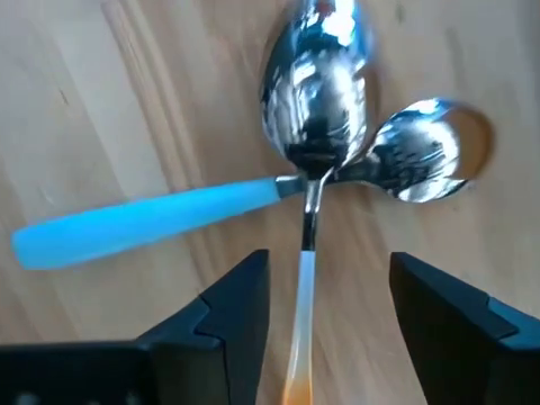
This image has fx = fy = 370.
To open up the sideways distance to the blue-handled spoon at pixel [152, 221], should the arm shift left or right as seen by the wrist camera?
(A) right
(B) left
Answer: (A)
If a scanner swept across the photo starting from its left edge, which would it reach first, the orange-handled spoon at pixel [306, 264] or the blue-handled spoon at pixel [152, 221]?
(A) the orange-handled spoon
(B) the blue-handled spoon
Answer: (B)
